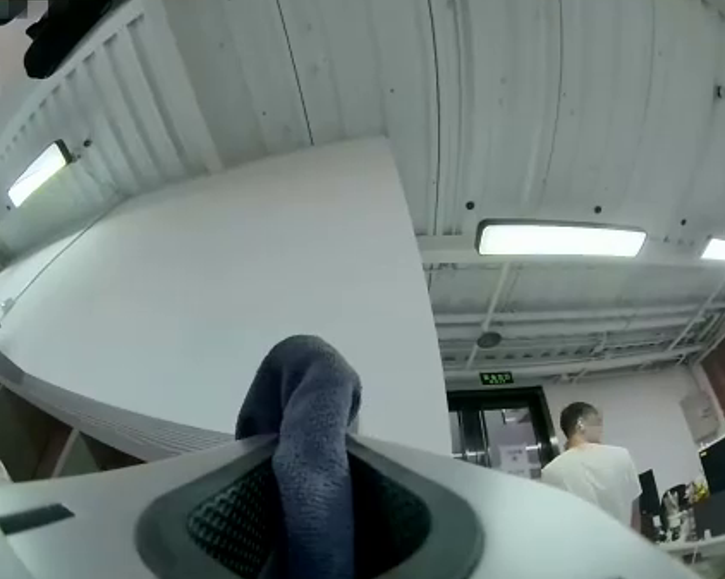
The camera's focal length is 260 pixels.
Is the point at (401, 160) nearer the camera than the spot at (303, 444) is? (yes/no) no
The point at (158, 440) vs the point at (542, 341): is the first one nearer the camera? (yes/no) yes
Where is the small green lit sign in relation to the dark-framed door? The small green sign is above the dark-framed door.
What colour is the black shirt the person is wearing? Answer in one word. White
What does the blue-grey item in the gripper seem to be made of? It seems to be made of a soft, fuzzy fabric, like a towel.
